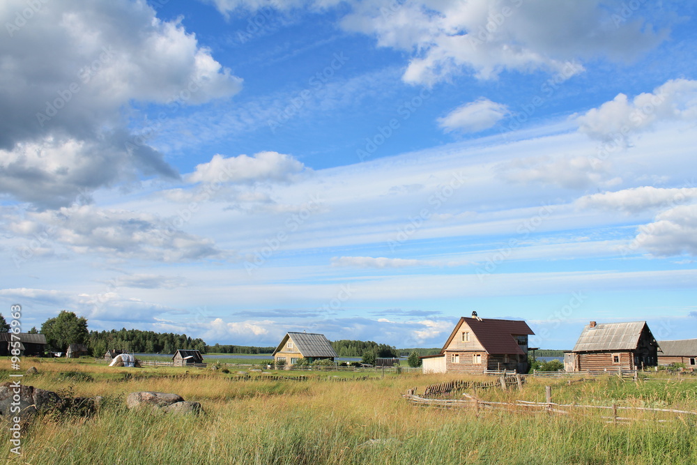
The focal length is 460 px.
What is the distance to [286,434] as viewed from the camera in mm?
7410

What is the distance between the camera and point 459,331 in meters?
47.3

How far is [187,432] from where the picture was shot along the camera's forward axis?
810cm

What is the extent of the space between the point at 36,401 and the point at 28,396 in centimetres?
18

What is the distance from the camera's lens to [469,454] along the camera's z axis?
723 centimetres

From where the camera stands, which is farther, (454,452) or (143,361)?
(143,361)

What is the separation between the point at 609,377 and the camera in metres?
31.5

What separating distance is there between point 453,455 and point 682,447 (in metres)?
4.94

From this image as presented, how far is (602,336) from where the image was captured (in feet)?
152

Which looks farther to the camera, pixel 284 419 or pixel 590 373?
pixel 590 373

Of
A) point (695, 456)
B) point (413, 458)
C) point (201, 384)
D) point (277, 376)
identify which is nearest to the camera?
point (413, 458)

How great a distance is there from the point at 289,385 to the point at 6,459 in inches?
777

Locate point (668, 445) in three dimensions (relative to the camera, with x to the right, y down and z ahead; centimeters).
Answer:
(598, 398, 866)

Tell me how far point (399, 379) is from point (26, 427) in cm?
2348

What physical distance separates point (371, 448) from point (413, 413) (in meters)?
4.74

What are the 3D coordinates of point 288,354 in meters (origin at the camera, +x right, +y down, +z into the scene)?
(-8.10, 16.39, 62.12)

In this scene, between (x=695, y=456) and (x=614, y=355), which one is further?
(x=614, y=355)

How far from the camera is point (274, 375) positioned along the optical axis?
3566 centimetres

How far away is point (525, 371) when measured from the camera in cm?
4912

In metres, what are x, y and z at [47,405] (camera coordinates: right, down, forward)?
(-6.18, 3.55, 9.51)

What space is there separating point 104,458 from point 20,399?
401cm

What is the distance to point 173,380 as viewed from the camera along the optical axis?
2178 centimetres

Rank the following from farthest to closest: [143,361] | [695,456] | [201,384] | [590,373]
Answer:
[143,361] > [590,373] > [201,384] > [695,456]
